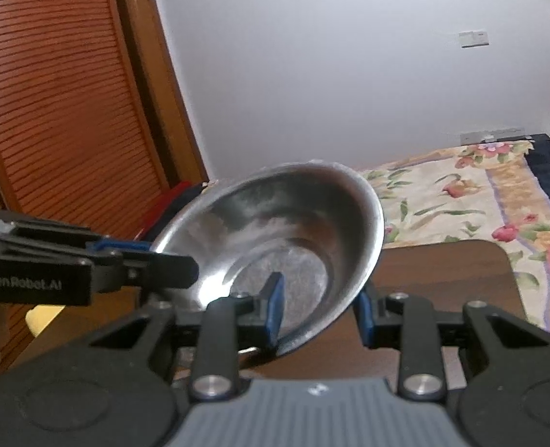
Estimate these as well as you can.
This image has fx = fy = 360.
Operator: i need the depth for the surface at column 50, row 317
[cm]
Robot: roughly 66.5 centimeters
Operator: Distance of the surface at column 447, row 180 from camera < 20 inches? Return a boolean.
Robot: false
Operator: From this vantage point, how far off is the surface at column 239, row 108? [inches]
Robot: roughly 94.7 inches
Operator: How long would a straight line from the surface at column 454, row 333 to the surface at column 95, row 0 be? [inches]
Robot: roughly 62.8 inches
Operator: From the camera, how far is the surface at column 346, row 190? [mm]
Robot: roughly 165 millimeters
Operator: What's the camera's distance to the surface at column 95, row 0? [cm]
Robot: roughly 111.5 centimeters
